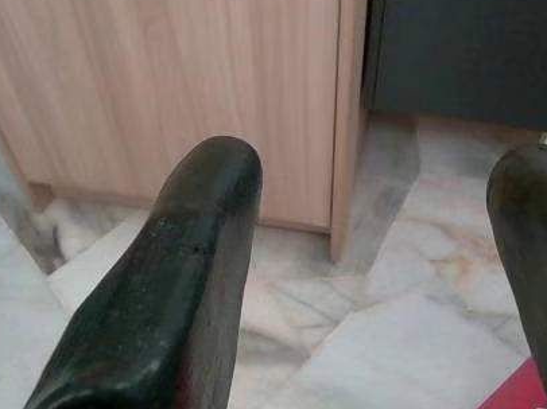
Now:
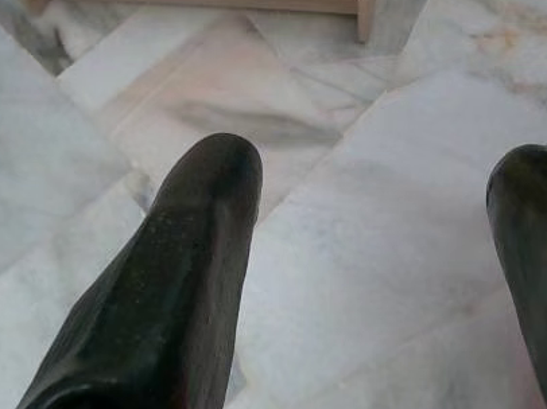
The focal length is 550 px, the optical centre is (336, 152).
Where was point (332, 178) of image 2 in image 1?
[297, 399]
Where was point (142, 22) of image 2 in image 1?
[135, 226]
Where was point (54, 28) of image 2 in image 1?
[53, 226]
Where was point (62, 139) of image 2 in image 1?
[44, 341]
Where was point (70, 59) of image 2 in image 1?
[64, 259]
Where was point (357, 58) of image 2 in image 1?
[328, 276]
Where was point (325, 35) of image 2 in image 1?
[300, 251]
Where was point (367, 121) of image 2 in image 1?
[333, 341]
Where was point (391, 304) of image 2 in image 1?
out of view
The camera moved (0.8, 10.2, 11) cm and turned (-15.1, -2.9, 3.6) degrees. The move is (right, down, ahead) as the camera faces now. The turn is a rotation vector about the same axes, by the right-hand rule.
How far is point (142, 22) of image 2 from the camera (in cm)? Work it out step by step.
Same point in image 1: (135, 226)
Lens distortion: small
With the camera's turn undone = (135, 226) rotated by (15.1, 2.9, -3.6) degrees = (167, 92)
Shift in y = 92 - 22 = 70 px
Pixels from centre = 92 - 152 = -60 px
Depth = (focal length · move down - pixels from centre · move ahead) / shift = (550 · 10.2 - (-60) · 11) / 70 = (5610 - (-660)) / 70 = 6270 / 70 = 89.6 cm
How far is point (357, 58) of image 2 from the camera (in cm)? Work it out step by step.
Same point in image 1: (328, 276)
Lens distortion: small
With the camera's turn undone = (328, 276) rotated by (15.1, 2.9, -3.6) degrees = (359, 128)
Shift in y = 128 - 58 = 70 px
Pixels from centre = 128 - 152 = -24 px
Depth = (focal length · move down - pixels from centre · move ahead) / shift = (550 · 10.2 - (-24) · 11) / 70 = (5610 - (-264)) / 70 = 5874 / 70 = 83.9 cm
